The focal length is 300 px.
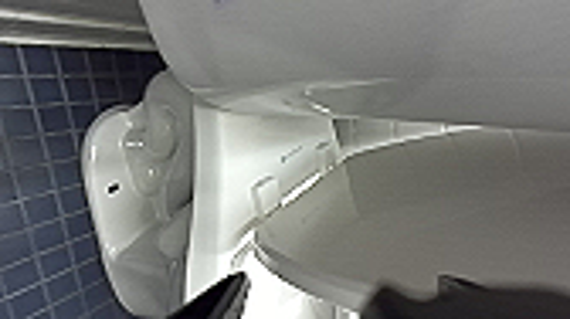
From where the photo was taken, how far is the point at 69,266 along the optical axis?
599 mm

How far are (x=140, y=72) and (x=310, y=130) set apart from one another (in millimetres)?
474

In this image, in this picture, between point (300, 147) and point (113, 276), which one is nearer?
point (300, 147)

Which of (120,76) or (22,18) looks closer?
(22,18)

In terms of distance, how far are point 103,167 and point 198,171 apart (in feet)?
1.289

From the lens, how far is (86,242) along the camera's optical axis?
2.040 feet

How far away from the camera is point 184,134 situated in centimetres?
50.0

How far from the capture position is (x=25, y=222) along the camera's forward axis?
1.778 ft

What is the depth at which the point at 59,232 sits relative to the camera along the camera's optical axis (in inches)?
22.97

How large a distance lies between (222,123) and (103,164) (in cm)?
41.8

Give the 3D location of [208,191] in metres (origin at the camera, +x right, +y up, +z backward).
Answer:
(-0.078, -0.026, -0.329)

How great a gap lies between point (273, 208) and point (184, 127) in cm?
22.2

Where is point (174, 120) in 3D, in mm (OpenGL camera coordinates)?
(-178, 80, -511)

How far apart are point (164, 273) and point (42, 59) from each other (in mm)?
449

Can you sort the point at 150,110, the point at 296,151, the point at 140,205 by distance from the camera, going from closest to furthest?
the point at 296,151
the point at 150,110
the point at 140,205

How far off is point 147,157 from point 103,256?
0.228 metres

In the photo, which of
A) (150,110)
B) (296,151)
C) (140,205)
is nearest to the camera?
(296,151)

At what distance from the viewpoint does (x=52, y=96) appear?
566mm

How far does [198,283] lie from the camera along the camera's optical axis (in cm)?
33.2

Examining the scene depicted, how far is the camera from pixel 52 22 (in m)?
0.526

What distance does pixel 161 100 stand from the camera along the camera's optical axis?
1.672 feet

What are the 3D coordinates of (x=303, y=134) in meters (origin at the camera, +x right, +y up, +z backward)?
(0.032, 0.048, -0.434)
